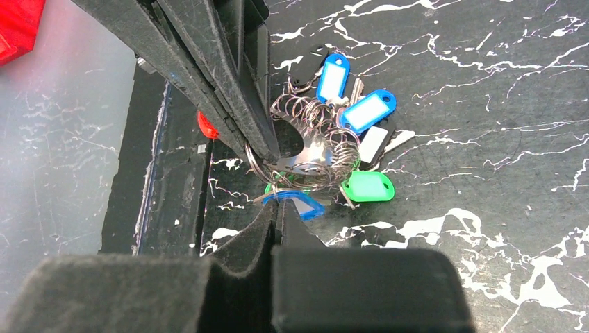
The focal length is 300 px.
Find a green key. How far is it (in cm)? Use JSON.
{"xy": [369, 185], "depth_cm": 20.5}
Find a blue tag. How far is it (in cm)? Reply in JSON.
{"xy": [336, 67], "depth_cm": 24.4}
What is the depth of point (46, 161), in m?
0.392
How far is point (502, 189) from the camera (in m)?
0.192
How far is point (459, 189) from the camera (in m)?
0.201
